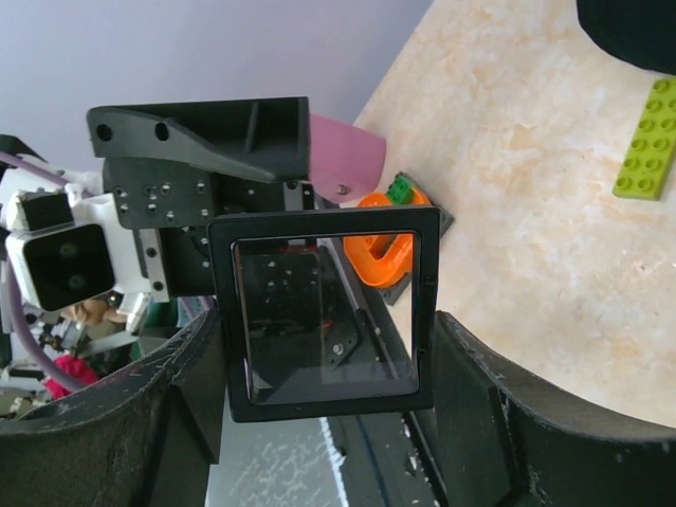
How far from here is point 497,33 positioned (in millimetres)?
536

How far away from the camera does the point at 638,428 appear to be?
60 mm

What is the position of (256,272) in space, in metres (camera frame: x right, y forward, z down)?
(-0.024, 0.135, 0.006)

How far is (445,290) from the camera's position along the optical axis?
487mm

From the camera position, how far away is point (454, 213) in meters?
0.51

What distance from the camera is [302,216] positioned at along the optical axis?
13.2cm

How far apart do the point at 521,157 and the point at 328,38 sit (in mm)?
417

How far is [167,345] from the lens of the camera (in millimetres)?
108

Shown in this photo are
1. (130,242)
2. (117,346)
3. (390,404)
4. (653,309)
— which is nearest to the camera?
(390,404)

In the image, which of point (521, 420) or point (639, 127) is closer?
point (521, 420)

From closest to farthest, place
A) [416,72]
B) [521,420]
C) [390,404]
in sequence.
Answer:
1. [521,420]
2. [390,404]
3. [416,72]

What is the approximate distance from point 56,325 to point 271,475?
125.69 inches

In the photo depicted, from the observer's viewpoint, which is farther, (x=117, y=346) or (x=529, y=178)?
(x=117, y=346)

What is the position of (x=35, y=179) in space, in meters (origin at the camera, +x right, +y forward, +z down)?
(-0.254, 0.384, -0.062)

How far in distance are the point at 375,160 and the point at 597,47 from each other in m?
0.30

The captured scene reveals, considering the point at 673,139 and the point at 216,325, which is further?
the point at 673,139

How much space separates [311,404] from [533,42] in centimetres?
48.6

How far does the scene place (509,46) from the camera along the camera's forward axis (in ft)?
1.69

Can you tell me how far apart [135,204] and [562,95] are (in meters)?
0.40

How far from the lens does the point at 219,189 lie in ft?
0.77

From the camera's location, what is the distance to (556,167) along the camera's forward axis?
41.8 cm

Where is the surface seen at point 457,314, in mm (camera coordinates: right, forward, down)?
(122, 465, 63)

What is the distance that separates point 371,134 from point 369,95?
18.8cm
